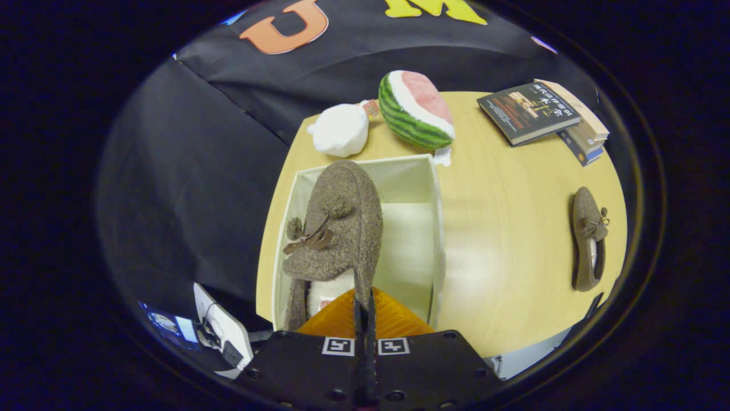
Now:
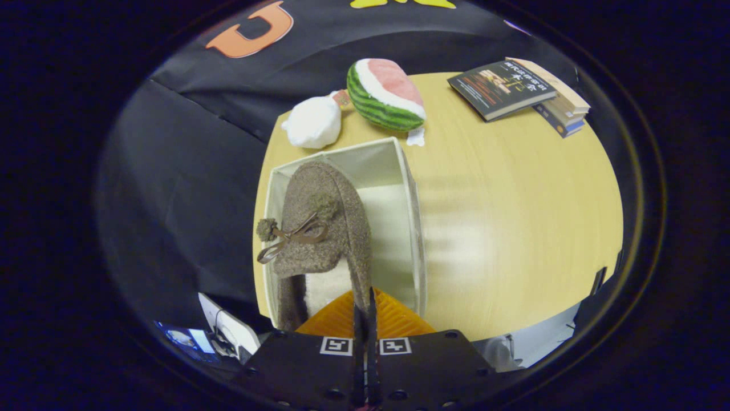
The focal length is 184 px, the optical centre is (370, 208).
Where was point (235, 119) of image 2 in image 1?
[260, 116]
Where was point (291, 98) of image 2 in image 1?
[318, 102]
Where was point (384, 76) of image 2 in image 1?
[417, 90]
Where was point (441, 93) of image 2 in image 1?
[470, 113]
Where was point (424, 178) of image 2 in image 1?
[447, 198]
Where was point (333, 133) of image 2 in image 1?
[359, 143]
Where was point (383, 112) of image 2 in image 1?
[413, 127]
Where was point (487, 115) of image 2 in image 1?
[513, 139]
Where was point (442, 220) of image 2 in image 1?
[461, 240]
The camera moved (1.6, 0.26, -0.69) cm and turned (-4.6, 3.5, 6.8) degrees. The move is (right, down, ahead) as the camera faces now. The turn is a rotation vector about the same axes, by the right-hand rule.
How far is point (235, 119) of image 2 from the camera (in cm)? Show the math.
Match in image 1: (260, 116)
Lens distortion: too large to triangulate
Depth: about 59.1 cm
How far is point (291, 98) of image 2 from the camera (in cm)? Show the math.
Match in image 1: (318, 102)
Lens distortion: too large to triangulate
Depth: about 57.6 cm
